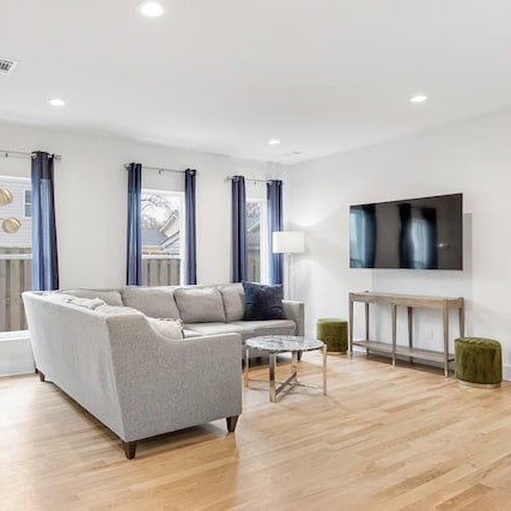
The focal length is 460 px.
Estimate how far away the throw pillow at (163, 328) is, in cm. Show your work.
Endpoints: (150, 325), (183, 328)
Actual span ≈ 22.5 cm
Span in the image = √((183 − 150)² + (328 − 325)²) = 33 px
Distance = focal length × actual span / span in the image = 460 × 22.5 / 33 = 313.6 cm
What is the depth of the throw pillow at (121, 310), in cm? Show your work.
Endpoints: (94, 309), (143, 314)
Actual span ≈ 32.2 cm
Span in the image = √((143 − 94)² + (314 − 309)²) = 49 px
Distance = focal length × actual span / span in the image = 460 × 32.2 / 49 = 302.3 cm
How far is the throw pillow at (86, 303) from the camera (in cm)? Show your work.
Endpoints: (66, 301), (106, 304)
Actual span ≈ 30.2 cm
Span in the image = √((106 − 66)² + (304 − 301)²) = 40 px
Distance = focal length × actual span / span in the image = 460 × 30.2 / 40 = 347.3 cm
